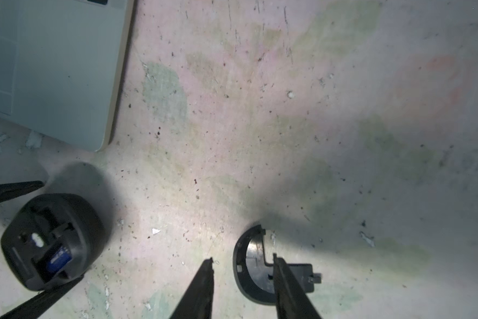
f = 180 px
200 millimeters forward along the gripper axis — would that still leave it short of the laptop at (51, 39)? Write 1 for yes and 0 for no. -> 0
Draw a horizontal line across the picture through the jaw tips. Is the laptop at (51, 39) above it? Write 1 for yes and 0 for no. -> 1
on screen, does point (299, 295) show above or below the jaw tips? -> Below
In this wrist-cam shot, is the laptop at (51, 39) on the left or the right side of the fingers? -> Left
